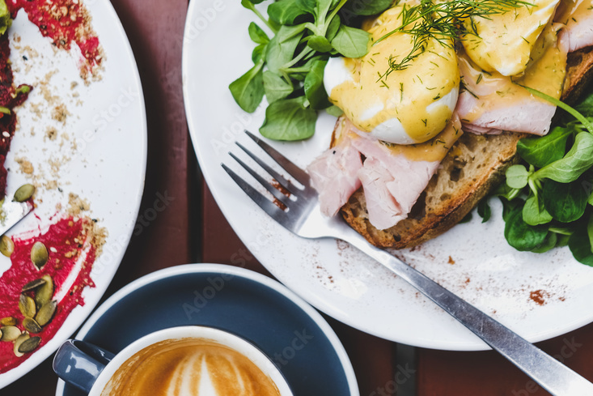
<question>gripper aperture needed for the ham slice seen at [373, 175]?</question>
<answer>I'd say 57 millimetres.</answer>
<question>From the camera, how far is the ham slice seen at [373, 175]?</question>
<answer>The ham slice seen at [373, 175] sits about 277 millimetres away.</answer>
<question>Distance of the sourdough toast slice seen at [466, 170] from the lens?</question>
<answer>Looks like 285 millimetres.</answer>
